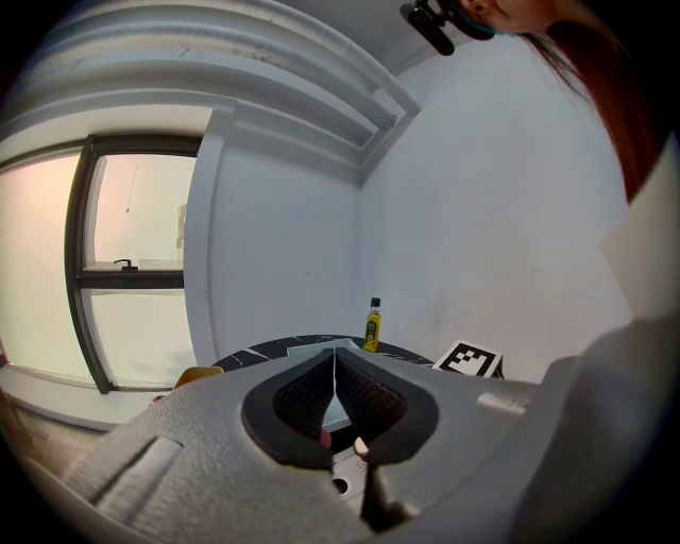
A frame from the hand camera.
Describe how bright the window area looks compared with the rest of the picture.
The window area is very bright and washed out, while the rest of the room is dimmer.

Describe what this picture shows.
A fisheye view past a gripper's dark jaws shows a dark table with a bottle of yellow liquid and a black-and-white marker, in a white-walled room with a window and part of a person at the upper right.

What is the depth value of the surface at (341, 300)? (Unit: cm)
115.0

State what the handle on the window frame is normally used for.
Opening and closing the window

Check the photo: how much farther is the surface at (394, 320) than the surface at (201, 260)? (Unit: cm)
32.8

Less than 50 cm between the lens and the surface at (420, 149)? Write 1 for yes and 0 for no.
0

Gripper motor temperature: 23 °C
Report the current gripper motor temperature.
23 °C

